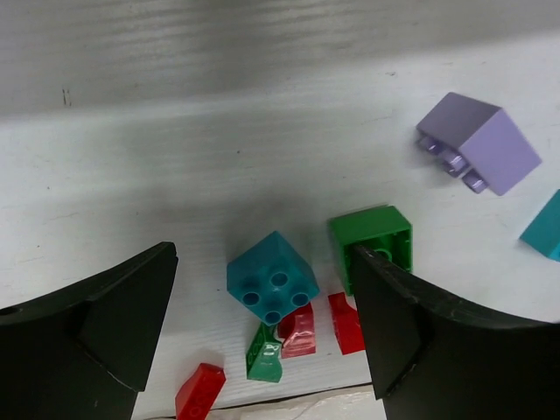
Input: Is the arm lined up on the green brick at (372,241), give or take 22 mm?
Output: No
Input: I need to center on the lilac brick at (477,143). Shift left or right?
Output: Right
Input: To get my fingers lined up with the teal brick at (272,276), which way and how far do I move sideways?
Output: 5 mm right
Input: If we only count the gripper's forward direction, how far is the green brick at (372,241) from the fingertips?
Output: Around 5 mm
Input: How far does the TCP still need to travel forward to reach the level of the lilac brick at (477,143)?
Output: Around 15 mm
